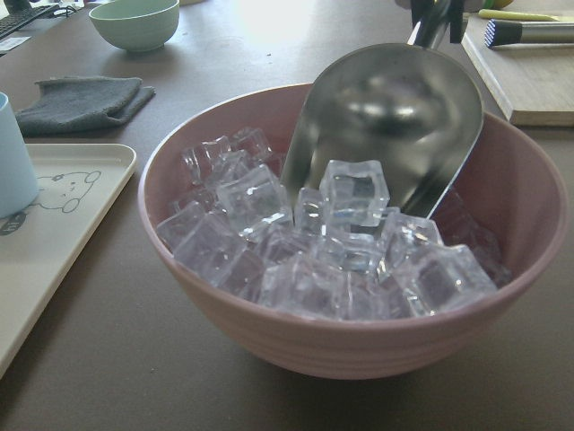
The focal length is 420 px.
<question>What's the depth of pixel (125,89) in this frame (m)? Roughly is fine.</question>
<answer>It's about 0.51 m away.</answer>
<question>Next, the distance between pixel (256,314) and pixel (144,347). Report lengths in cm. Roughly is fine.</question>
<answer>Looks like 14 cm.</answer>
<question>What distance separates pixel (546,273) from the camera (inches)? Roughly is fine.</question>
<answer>It's roughly 11 in from the lens.</answer>
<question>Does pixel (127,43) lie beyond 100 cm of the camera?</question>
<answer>no</answer>
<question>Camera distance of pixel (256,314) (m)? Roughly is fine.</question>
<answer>Depth: 0.14 m.</answer>
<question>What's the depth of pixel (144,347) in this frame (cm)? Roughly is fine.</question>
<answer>Somewhere near 25 cm.</answer>
